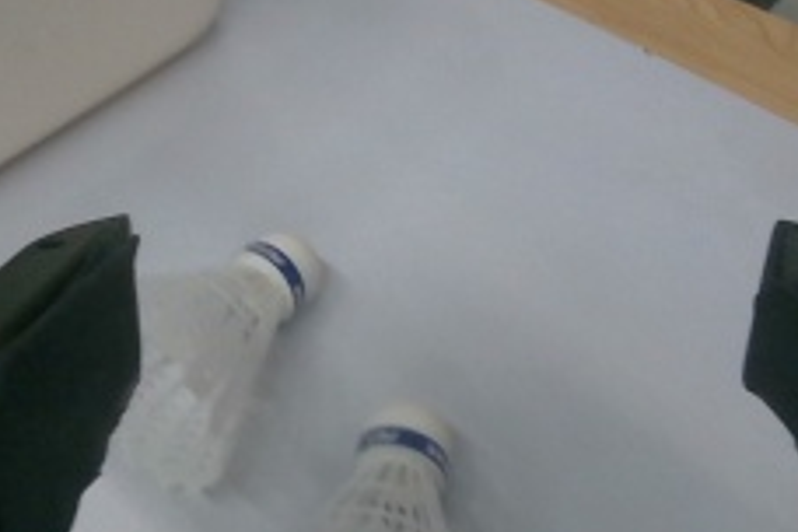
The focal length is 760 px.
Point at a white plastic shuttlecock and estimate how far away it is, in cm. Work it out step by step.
Position in the image: (215, 313)
Edge pixels: (137, 463), (250, 246)
Size in the image = √((250 − 137)² + (463 − 246)²) = 245 px
True size ≈ 7.2 cm
Depth = focal length × true size / size in the image = 760 × 7.2 / 245 = 22.3 cm
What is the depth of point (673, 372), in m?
0.246
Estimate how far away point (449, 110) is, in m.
0.314
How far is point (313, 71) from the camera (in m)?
0.325
